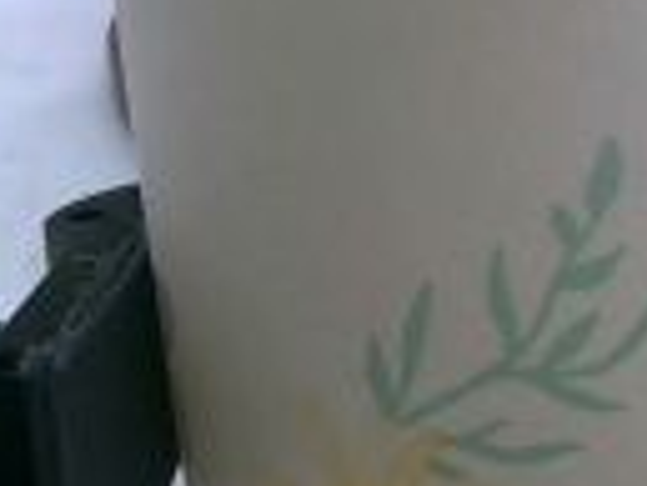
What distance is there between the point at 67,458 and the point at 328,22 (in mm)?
33

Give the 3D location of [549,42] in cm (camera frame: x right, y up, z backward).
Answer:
(1.3, 1.1, -6.0)

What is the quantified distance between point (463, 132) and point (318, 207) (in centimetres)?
1.1

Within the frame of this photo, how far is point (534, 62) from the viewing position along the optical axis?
0.06 meters

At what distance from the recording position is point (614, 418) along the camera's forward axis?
0.07 m

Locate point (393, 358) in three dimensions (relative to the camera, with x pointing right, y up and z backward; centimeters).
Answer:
(0.5, -0.7, -7.0)

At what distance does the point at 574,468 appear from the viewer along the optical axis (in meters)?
0.07

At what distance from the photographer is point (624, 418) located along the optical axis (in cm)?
6.9

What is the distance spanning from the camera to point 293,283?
0.07 metres

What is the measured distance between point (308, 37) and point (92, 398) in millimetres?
30

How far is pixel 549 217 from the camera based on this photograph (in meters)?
0.06

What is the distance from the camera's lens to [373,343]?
0.07 meters

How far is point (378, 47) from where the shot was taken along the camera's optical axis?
6.2cm

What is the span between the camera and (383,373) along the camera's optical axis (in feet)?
0.23

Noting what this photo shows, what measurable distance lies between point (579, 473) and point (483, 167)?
22mm

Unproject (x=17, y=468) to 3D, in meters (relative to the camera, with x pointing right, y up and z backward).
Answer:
(-0.020, -0.015, -0.072)

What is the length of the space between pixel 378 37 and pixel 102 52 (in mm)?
204
